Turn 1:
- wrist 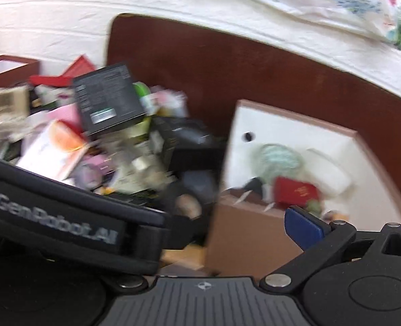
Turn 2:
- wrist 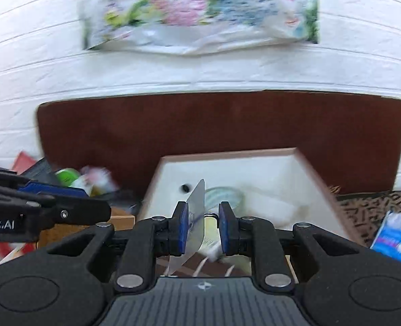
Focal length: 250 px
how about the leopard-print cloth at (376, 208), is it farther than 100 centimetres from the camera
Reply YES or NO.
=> NO
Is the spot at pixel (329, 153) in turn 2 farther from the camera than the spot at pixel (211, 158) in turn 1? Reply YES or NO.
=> YES
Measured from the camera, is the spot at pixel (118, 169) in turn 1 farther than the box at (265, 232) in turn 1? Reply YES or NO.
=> YES
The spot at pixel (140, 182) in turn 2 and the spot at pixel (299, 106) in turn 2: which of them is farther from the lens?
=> the spot at pixel (140, 182) in turn 2
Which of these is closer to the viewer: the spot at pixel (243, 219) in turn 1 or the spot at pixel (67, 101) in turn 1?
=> the spot at pixel (243, 219) in turn 1
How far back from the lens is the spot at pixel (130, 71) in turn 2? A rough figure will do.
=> 47 centimetres
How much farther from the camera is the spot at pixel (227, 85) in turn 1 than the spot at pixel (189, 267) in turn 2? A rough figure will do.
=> 15 centimetres
